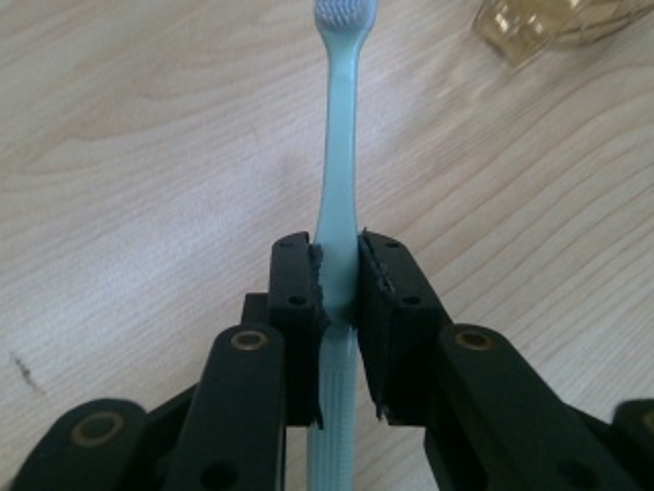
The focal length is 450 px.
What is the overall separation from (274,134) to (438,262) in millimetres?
82

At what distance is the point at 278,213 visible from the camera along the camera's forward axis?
0.562 feet

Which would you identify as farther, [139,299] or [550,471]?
[139,299]

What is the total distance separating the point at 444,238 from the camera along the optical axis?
0.594 feet

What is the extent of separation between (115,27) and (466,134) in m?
0.147

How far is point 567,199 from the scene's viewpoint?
191mm

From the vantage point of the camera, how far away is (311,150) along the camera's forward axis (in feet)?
0.576

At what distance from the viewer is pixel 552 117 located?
19.3 cm

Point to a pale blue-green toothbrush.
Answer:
(338,154)

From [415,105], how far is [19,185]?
157 mm

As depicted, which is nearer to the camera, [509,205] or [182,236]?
[182,236]

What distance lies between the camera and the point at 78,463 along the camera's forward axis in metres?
0.048

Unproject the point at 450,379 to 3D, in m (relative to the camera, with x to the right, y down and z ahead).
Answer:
(0.018, 0.020, 0.067)

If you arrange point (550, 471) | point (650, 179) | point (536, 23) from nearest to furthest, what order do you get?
point (550, 471)
point (536, 23)
point (650, 179)

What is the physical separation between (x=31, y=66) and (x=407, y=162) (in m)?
0.152

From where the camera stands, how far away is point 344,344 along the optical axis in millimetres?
98

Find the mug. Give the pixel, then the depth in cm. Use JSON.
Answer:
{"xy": [563, 23], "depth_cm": 17.4}

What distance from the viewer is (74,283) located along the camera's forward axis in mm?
157

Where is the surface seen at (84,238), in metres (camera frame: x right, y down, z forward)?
(-0.091, -0.003, 0.159)
